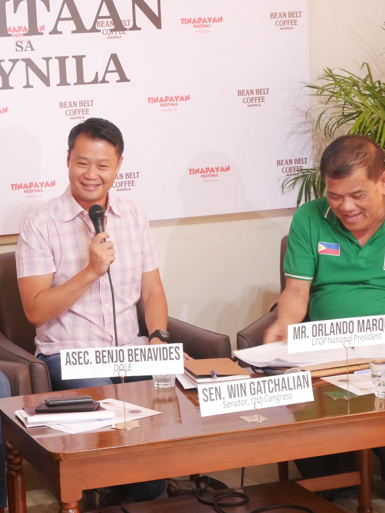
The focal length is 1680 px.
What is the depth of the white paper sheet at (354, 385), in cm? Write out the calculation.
Edge pixels: (321, 378), (370, 373)
True span ≈ 10.9 cm
Apparent span = sqrt((370 - 321)^2 + (378 - 373)^2) = 49 px
Distance from the camera = focal length * true span / apparent span = 1680 * 10.9 / 49 = 373.7 cm
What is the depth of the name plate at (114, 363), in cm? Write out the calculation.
Edge pixels: (60, 364), (183, 357)
True span ≈ 26.4 cm
Apparent span = sqrt((183 - 60)^2 + (364 - 357)^2) = 123 px
Distance from the camera = focal length * true span / apparent span = 1680 * 26.4 / 123 = 360.6 cm
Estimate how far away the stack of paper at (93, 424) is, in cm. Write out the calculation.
Edge pixels: (25, 425), (160, 412)
True span ≈ 28.7 cm
Apparent span = sqrt((160 - 25)^2 + (425 - 412)^2) = 136 px
Distance from the camera = focal length * true span / apparent span = 1680 * 28.7 / 136 = 354.5 cm
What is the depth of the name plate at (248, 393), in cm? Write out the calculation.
Edge pixels: (199, 401), (312, 387)
True span ≈ 23.9 cm
Apparent span = sqrt((312 - 199)^2 + (401 - 387)^2) = 114 px
Distance from the camera = focal length * true span / apparent span = 1680 * 23.9 / 114 = 352.2 cm
